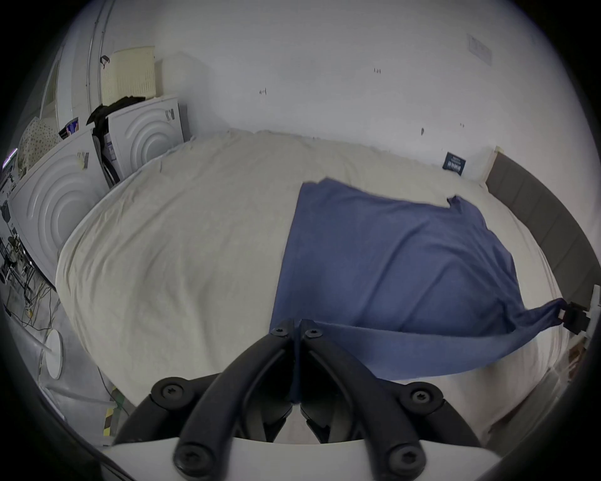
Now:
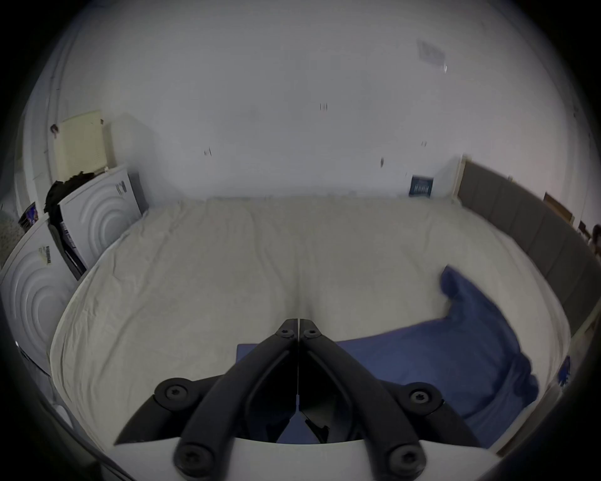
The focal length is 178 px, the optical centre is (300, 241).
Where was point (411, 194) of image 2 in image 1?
[445, 168]
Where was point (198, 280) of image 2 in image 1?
[257, 171]
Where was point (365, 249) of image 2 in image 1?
[403, 182]
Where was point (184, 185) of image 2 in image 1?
[234, 119]
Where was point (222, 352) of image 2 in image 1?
[280, 214]
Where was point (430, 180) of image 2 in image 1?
[463, 161]
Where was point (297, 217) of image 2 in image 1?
[345, 152]
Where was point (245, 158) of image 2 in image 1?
[298, 103]
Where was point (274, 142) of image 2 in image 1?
[328, 93]
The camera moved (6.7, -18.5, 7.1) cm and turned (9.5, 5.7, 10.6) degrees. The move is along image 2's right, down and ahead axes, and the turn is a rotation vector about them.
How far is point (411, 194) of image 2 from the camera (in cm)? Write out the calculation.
Match in image 1: (445, 168)
Lens distortion: too large to triangulate
Depth: about 96.4 cm
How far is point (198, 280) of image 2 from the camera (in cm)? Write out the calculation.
Match in image 1: (257, 171)
Lens distortion: too large to triangulate
Depth: about 40.1 cm
